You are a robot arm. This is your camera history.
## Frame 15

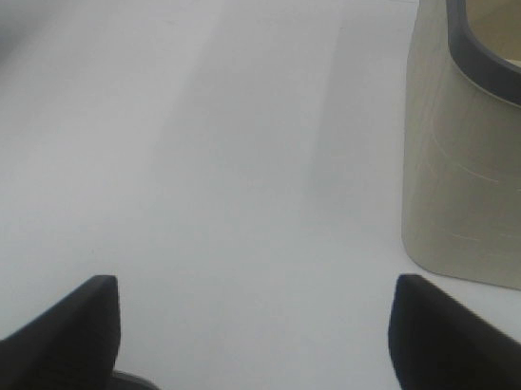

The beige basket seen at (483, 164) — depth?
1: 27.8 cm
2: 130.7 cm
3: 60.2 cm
1
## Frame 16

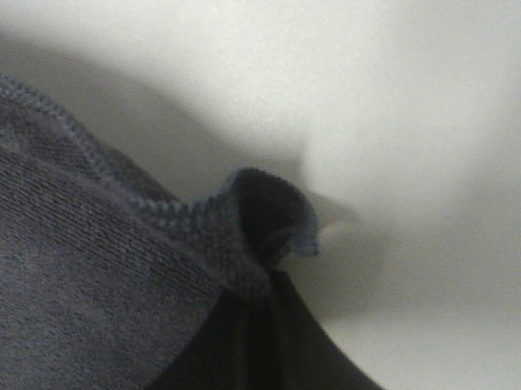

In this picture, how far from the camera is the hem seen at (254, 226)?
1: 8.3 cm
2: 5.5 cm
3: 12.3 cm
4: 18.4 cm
3
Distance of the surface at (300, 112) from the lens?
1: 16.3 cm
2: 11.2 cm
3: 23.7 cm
2
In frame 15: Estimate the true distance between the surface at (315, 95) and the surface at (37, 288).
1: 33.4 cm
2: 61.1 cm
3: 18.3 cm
1
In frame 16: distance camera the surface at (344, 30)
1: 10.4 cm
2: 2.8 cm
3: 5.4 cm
1
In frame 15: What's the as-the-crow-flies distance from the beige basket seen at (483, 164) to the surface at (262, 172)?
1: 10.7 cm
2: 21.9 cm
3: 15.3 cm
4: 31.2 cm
2
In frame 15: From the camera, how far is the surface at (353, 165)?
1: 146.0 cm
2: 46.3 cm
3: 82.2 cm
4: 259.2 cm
2
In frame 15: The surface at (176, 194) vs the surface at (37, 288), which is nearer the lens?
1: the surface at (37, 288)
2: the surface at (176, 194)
1
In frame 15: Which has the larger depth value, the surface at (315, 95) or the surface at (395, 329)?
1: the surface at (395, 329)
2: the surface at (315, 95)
2
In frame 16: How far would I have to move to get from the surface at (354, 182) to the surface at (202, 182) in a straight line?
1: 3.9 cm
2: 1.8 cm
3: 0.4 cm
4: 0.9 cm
1
